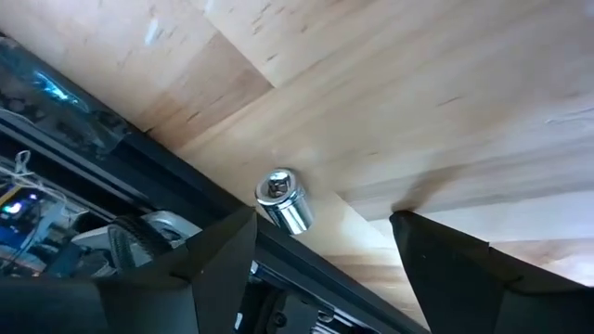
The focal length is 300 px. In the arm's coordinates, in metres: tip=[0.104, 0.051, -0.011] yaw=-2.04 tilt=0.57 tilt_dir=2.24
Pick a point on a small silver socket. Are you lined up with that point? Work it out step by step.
Small silver socket: pixel (282, 197)
Spot straight below the gripper: (329, 213)
Error right in the image ≈ -0.014 m
Error up in the image ≈ 0.019 m
Image right, in the arm's axes = (cos(yaw), sin(yaw)) = (cos(-2.04), sin(-2.04)) = (-0.452, -0.892)
Image up, in the arm's axes = (-sin(yaw), cos(yaw)) = (0.892, -0.452)
Move = error right · image right + error up · image up = -0.014 · (-0.452, -0.892) + 0.019 · (0.892, -0.452) = (0.023, 0.004) m
Goal = tip + move = (0.104, 0.051) + (0.023, 0.004) = (0.127, 0.055) m
Distance to move = √(0.023² + 0.004²) = 0.023 m
Lined up (within 0.02 m)? 0.023 ≥ 0.02, so no
